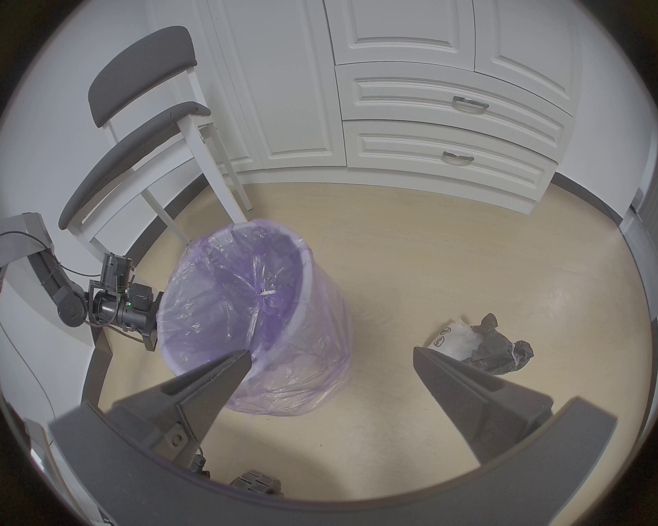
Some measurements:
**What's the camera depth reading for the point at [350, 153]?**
about 59.7 cm

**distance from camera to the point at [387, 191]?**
about 65.4 cm

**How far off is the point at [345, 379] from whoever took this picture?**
about 31.6 cm

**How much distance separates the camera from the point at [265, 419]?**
about 28.2 cm

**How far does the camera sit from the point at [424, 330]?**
about 34.6 cm

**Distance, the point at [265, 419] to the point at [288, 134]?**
about 88.2 cm

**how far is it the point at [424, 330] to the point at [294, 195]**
about 68.5 cm

